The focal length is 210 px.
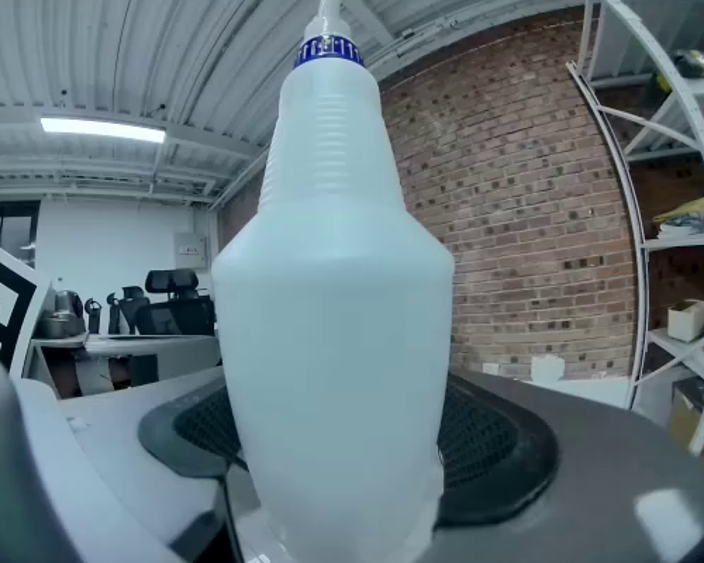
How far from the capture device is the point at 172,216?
8.905ft

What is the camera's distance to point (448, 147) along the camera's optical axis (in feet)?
3.415

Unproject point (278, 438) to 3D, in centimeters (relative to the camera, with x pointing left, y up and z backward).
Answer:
(1.7, -3.9, -4.5)

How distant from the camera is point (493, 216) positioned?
0.968 meters

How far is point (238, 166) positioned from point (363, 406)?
135.49 inches

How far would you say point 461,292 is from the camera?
1.120 meters

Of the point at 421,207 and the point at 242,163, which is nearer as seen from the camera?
the point at 421,207

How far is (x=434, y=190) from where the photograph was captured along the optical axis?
1.136 m

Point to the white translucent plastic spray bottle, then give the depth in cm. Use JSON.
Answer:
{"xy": [331, 306], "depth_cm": 4.0}

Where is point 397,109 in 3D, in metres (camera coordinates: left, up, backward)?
(-0.332, 1.171, -1.174)

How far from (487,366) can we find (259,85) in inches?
108.06

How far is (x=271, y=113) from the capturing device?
67.99 inches

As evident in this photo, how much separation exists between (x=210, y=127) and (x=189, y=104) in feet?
1.304

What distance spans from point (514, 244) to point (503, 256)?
3.38 inches

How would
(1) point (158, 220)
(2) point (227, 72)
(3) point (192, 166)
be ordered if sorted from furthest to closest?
(1) point (158, 220)
(3) point (192, 166)
(2) point (227, 72)

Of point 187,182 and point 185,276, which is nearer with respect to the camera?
point 185,276

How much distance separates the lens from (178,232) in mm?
2779

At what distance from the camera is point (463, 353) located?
113.6 cm
